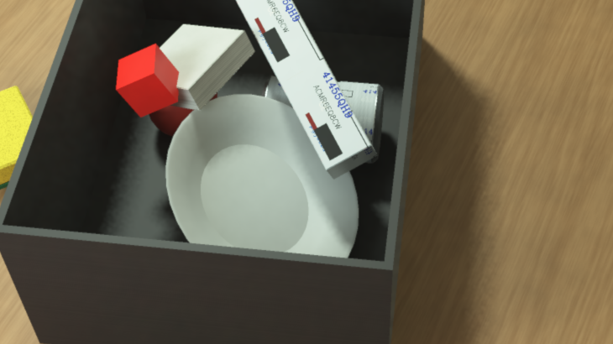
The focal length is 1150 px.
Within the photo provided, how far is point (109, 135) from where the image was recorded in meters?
1.129

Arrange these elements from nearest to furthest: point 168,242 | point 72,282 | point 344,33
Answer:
point 168,242 < point 72,282 < point 344,33

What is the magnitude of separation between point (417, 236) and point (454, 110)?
0.513 feet

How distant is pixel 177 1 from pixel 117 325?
1.296 ft

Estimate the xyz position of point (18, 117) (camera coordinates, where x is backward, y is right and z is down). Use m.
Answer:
(-1.114, -0.278, -0.053)

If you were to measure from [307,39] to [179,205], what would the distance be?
0.638 feet

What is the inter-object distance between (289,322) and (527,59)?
43.1 centimetres

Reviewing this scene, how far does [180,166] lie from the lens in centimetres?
97.2

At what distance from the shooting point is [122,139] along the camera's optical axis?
44.40 inches

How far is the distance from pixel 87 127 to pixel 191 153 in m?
0.125

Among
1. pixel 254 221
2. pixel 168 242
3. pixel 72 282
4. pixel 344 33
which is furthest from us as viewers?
pixel 344 33

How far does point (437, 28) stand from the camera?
1.211 m

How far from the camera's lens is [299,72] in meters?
1.019

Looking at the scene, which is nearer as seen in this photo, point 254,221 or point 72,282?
point 72,282

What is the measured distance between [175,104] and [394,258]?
27.3cm

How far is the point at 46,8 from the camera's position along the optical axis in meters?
1.247

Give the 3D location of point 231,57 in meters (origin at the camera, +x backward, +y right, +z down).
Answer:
(-1.011, -0.066, -0.100)

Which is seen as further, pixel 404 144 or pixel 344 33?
pixel 344 33

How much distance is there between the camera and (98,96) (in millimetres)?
1081

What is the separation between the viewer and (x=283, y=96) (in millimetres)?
1058

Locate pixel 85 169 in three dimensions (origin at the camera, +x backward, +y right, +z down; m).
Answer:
(-1.060, -0.203, -0.002)

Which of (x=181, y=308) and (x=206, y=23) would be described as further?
(x=206, y=23)

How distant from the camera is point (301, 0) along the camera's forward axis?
117.7 cm
